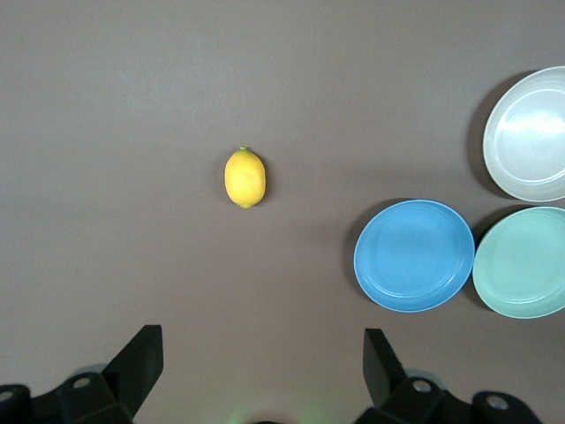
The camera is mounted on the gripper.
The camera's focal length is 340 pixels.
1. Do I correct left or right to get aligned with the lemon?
Left
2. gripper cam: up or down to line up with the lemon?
Up
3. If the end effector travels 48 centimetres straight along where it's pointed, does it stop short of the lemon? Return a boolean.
False
